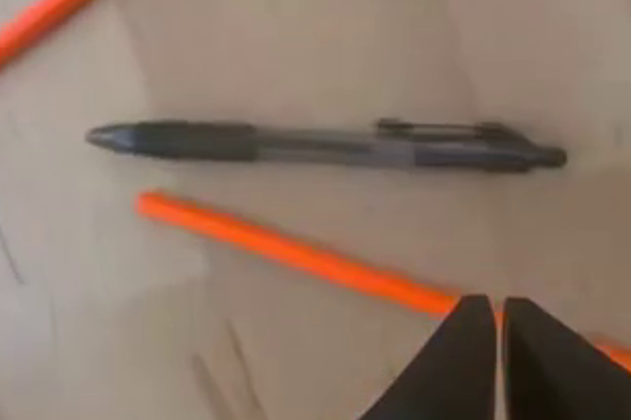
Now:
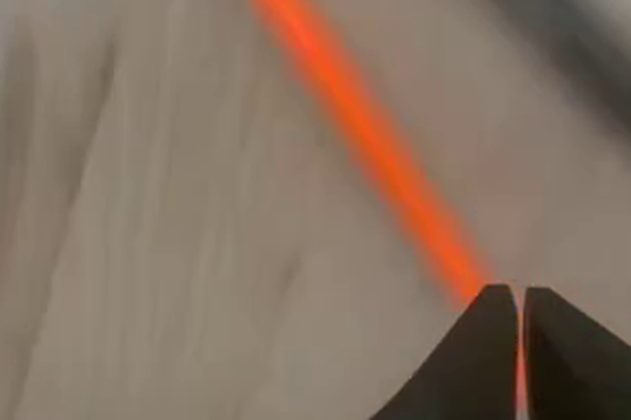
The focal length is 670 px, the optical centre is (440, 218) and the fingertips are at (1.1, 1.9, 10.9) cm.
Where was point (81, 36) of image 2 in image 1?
[212, 333]
